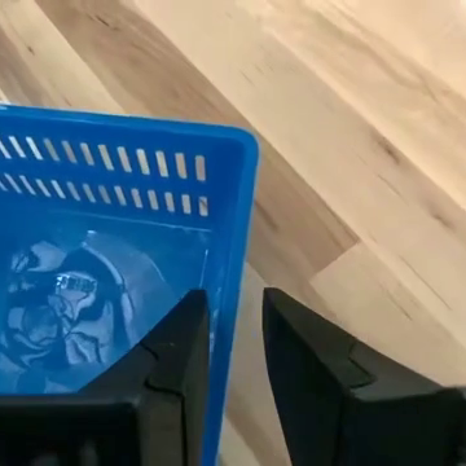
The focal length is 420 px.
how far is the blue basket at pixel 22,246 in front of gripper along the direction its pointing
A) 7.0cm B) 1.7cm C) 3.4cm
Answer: A
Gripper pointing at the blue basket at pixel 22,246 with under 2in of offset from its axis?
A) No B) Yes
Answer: A
